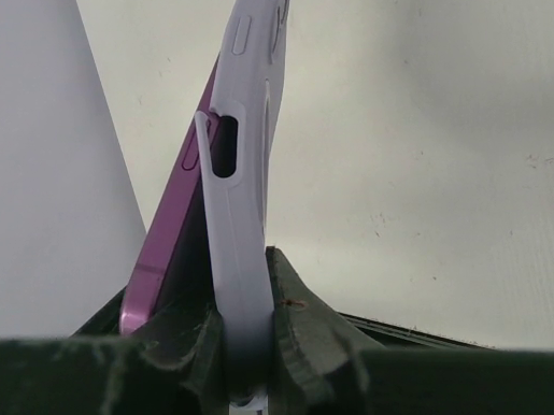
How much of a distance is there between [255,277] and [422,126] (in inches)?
7.86

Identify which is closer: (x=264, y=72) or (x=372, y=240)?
(x=264, y=72)

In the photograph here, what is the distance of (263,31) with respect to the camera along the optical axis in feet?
0.438

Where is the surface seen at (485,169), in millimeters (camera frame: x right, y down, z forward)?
(107, -20, 242)

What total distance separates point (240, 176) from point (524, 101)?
168 millimetres

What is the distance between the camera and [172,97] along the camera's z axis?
537mm

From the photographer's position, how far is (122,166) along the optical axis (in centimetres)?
80.6

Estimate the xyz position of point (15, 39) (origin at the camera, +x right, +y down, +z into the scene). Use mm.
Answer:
(-418, -269, 713)

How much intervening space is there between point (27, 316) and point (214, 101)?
2.459ft

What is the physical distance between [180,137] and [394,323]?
0.339m

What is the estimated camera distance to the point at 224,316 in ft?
0.307

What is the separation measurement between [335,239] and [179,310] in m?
0.279

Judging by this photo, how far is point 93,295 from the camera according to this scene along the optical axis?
785 millimetres

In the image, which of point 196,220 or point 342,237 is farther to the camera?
point 342,237

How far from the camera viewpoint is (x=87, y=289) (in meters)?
0.780

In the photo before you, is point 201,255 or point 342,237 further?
point 342,237

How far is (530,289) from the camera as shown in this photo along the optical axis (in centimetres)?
24.2

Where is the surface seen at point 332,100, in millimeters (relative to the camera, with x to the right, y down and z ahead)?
(38, -73, 319)

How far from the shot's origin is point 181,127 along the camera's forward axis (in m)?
0.544

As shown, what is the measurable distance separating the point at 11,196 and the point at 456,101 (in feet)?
2.285

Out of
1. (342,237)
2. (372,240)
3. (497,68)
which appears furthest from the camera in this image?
(342,237)

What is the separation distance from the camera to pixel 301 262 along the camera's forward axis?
16.20 inches

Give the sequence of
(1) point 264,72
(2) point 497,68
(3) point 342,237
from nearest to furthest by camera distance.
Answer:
(1) point 264,72
(2) point 497,68
(3) point 342,237
